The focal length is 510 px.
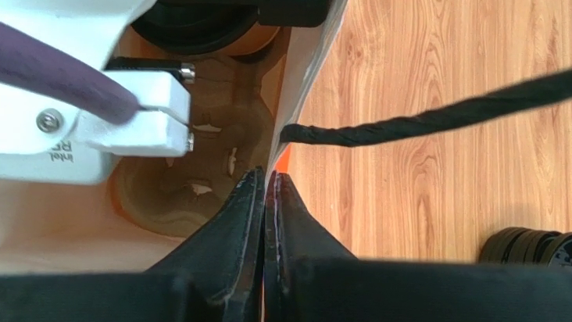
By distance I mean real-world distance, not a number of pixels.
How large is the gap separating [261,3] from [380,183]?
360 millimetres

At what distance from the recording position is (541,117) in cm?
60.4

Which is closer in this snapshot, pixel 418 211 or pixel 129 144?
pixel 129 144

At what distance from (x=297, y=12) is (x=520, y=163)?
505 mm

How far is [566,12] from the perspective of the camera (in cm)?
63.1

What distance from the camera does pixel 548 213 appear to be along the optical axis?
0.606m

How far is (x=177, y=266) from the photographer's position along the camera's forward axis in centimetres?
8.2

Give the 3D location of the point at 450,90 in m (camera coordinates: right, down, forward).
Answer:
(0.173, -0.075, 0.535)

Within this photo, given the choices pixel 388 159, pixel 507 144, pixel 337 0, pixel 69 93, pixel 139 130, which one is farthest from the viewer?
pixel 507 144

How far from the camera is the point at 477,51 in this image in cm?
55.6

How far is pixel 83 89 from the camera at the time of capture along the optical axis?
0.084 meters

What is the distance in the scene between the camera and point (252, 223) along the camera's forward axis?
103mm

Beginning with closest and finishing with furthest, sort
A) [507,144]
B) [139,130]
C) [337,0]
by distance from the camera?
[139,130] < [337,0] < [507,144]

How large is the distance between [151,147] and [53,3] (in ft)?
0.159

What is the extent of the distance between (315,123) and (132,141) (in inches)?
14.09

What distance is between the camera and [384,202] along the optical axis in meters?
0.493

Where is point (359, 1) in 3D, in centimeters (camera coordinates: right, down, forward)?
(7.0, -15.4, 48.2)

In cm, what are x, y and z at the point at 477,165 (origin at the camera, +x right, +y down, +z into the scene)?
(20.6, 0.4, 55.4)

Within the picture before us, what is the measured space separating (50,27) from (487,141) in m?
0.524

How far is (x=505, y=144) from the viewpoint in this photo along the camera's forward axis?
1.885ft

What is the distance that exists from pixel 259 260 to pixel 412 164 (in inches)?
17.39

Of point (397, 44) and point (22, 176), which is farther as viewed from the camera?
point (397, 44)
